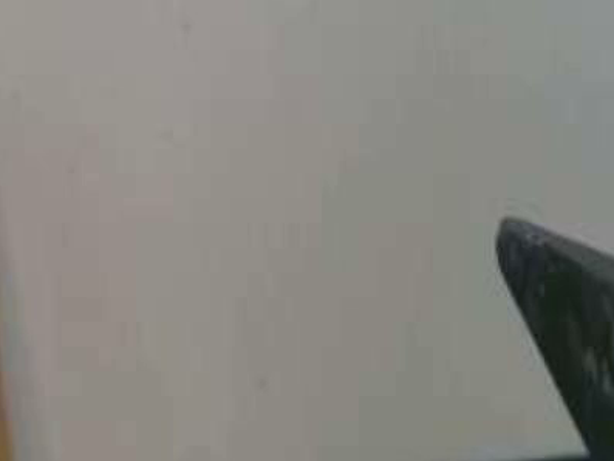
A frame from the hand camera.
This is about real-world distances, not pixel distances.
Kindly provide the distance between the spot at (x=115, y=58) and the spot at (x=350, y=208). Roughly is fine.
264mm.
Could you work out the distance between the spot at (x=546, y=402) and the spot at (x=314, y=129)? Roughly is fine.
344mm.
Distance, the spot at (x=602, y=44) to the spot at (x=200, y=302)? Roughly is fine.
436mm.
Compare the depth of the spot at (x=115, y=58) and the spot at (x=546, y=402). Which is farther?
The spot at (x=546, y=402).
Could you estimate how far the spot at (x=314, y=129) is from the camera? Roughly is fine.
773mm.
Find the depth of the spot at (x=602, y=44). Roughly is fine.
805mm.
